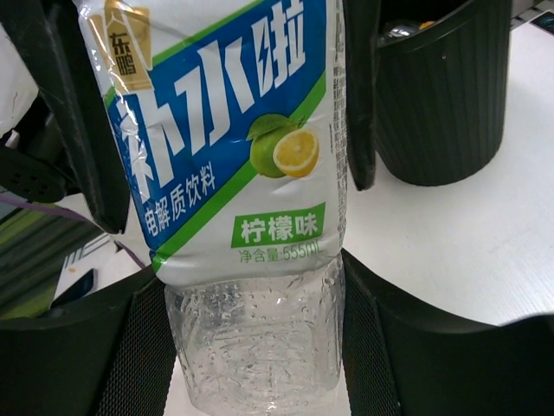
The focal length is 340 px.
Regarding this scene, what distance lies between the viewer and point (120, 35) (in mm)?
68

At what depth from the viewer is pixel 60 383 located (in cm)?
6.1

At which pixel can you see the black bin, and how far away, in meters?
[441, 96], 0.375 meters

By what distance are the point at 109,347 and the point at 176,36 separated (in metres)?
0.069

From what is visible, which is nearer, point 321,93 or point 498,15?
point 321,93

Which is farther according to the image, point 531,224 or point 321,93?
point 531,224

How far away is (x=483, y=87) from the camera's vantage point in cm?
38.4

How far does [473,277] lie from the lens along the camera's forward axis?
16.86 inches

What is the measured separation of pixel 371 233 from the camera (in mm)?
537

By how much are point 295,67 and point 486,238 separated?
0.465m

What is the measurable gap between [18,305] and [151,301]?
324.0 cm

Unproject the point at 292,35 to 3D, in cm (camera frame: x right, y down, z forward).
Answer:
(0.3, -3.8, 7.3)

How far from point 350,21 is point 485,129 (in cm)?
43.0

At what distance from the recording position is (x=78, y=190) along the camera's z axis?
1.177ft

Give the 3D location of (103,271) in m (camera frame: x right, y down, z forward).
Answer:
(-0.445, 0.149, 0.862)

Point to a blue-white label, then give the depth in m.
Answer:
(217, 130), 0.075 m

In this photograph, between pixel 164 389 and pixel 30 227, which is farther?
pixel 30 227

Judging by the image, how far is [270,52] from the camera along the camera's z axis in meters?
0.072

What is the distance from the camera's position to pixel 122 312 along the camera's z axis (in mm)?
82
